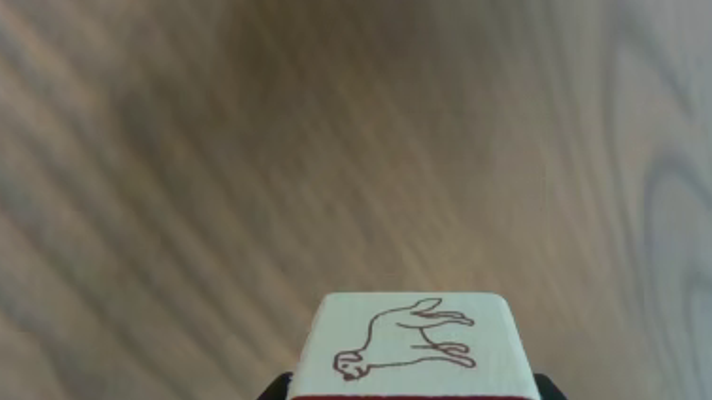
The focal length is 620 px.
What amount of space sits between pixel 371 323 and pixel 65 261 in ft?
0.347

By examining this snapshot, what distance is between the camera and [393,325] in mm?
87

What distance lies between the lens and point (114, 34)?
0.504 feet

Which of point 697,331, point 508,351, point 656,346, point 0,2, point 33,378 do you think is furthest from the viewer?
point 697,331

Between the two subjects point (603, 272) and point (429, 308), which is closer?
point (429, 308)

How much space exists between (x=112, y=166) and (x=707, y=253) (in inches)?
14.13

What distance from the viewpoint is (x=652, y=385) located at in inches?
14.89

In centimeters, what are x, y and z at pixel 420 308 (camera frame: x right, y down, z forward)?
(1.0, 1.6, 9.3)

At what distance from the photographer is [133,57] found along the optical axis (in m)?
0.158

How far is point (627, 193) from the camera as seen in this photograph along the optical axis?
0.303m

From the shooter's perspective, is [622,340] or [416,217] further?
[622,340]

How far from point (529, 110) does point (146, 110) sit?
14.9 cm

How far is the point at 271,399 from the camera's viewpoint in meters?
0.084

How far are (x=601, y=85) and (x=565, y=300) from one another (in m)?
0.106

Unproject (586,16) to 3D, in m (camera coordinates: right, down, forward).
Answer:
(0.097, -0.077, 0.249)

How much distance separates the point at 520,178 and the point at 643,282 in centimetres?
13.9

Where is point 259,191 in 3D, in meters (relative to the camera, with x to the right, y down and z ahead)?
(-0.028, -0.003, 0.187)

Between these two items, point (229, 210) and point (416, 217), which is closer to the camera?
point (229, 210)

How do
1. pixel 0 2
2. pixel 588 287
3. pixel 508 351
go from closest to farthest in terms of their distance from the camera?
1. pixel 508 351
2. pixel 0 2
3. pixel 588 287

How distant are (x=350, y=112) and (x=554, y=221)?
0.125 metres

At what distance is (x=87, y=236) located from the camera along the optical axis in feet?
0.536

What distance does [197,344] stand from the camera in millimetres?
189

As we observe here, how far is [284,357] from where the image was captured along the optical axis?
0.685ft
